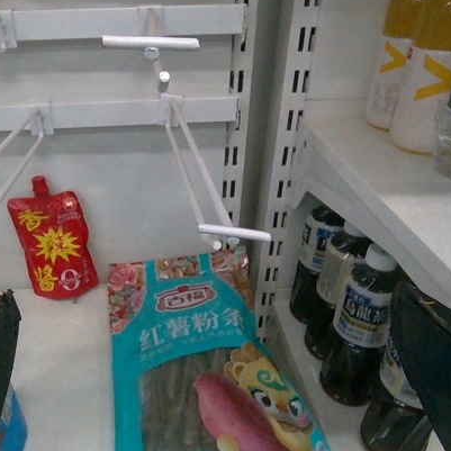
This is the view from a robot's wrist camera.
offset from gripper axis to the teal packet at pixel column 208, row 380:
Right 4 centimeters and down 31 centimeters
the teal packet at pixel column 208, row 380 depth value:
45 centimeters
